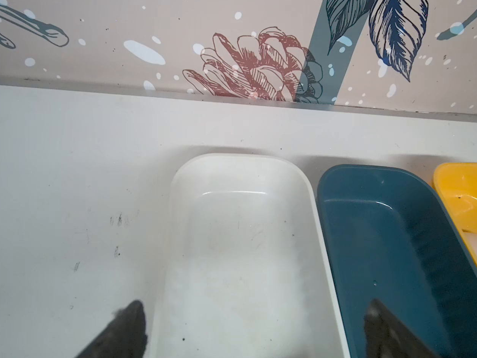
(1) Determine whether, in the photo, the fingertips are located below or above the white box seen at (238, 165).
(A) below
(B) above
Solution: (A)
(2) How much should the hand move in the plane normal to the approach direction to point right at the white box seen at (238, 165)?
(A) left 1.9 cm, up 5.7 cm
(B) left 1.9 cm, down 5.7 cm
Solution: (B)
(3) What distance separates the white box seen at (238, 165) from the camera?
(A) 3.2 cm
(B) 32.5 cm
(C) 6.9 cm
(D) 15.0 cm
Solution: (B)
